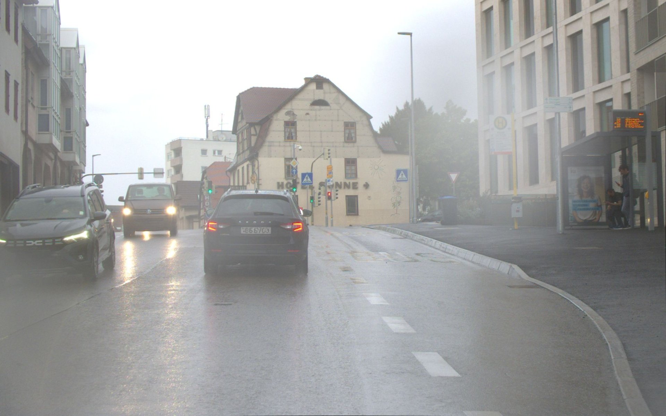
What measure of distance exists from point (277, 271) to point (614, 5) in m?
39.5

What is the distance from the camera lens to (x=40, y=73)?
45063 mm

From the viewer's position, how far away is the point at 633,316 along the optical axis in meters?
14.3

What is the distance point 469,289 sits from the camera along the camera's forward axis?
704 inches

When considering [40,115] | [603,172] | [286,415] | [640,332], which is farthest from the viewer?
[40,115]

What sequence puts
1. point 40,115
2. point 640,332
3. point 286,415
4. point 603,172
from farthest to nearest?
point 40,115, point 603,172, point 640,332, point 286,415

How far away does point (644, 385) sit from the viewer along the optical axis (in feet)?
31.1

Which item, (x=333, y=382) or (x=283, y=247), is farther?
(x=283, y=247)

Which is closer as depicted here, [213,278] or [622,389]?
[622,389]

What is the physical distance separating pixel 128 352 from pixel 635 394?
457 cm

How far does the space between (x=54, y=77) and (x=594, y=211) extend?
2230cm

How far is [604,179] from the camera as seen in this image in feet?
120

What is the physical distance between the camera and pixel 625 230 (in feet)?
103

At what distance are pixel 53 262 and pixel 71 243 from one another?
1.42 feet

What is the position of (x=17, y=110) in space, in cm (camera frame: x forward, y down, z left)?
(3999, -313, 1055)

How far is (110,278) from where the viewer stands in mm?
19626

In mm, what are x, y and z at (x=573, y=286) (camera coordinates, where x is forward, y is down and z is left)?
(18434, 1268, -3760)

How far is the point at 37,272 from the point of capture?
765 inches

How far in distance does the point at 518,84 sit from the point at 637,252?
43095 millimetres

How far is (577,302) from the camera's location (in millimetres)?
16381

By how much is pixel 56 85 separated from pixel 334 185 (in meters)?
34.1

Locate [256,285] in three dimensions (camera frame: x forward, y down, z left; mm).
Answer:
(18068, 1229, 1133)

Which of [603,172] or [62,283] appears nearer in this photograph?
[62,283]
